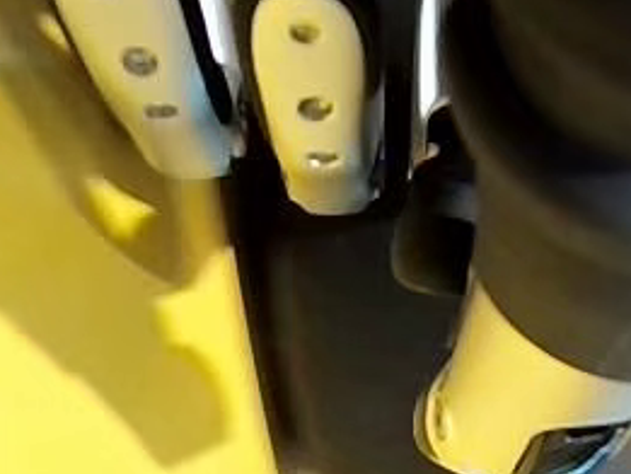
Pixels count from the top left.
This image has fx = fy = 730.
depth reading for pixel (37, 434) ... 3 inches
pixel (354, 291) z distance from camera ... 5 inches
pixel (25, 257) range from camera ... 4 inches
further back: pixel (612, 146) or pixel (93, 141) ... pixel (93, 141)
